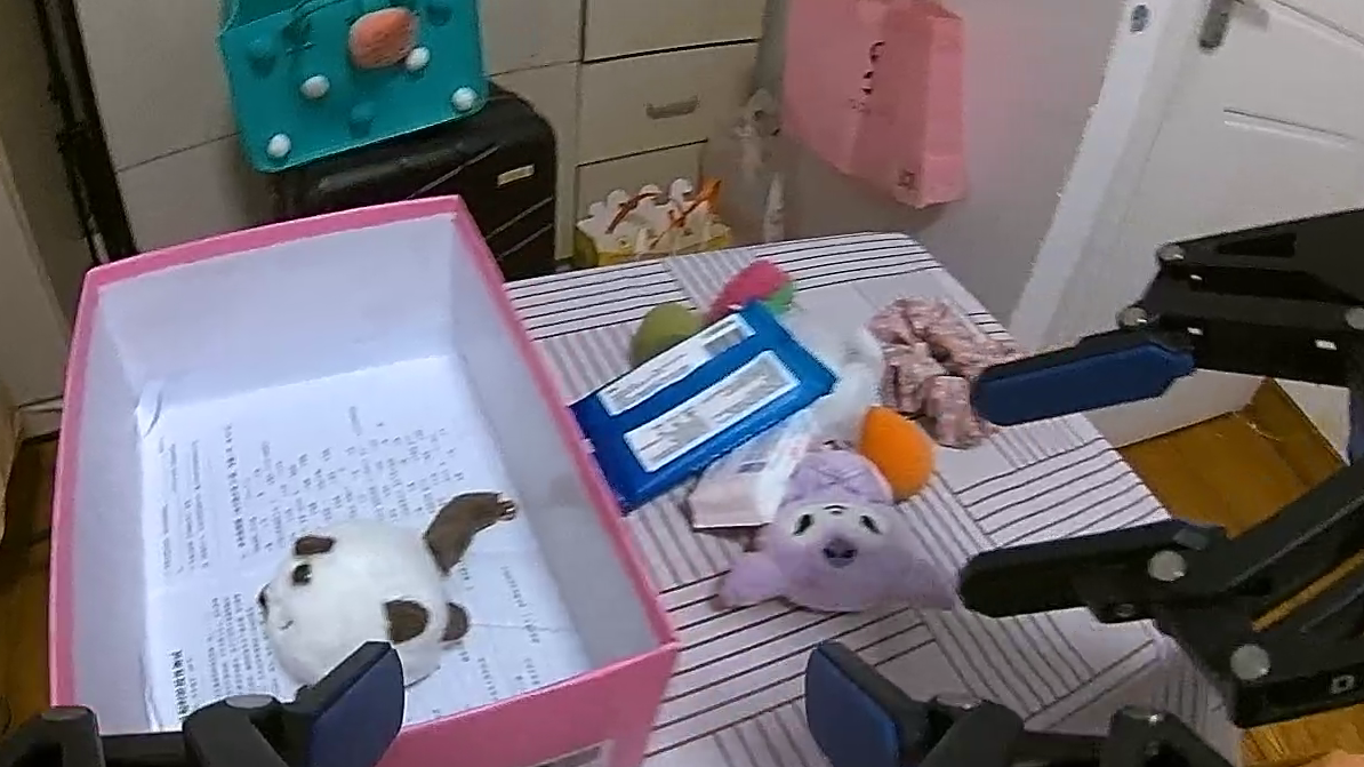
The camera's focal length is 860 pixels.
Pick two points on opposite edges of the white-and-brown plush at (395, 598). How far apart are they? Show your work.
Real span ≈ 6.8 cm
Edge pixels: (377, 521), (417, 684)
Apparent span = sqrt((417 - 377)^2 + (684 - 521)^2) = 168 px
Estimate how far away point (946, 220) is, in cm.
107.7
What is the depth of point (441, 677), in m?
0.361
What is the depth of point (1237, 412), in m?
1.532
